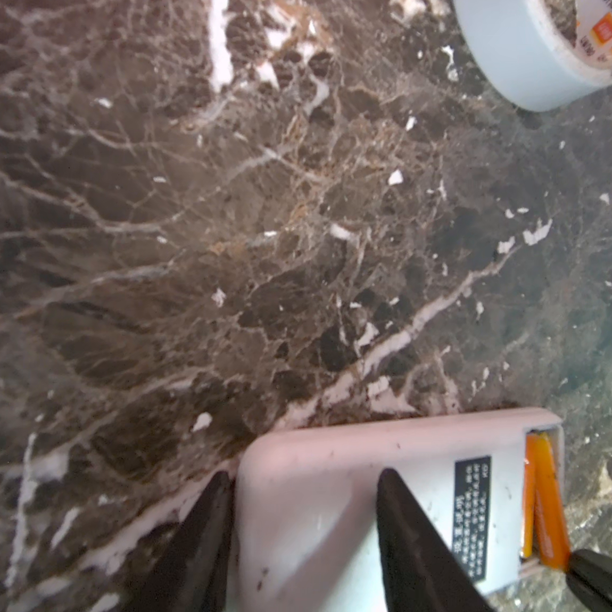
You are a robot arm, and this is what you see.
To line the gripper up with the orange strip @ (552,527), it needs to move 0.09 m to the right.
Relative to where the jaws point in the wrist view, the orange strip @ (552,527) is 0.04 m down.
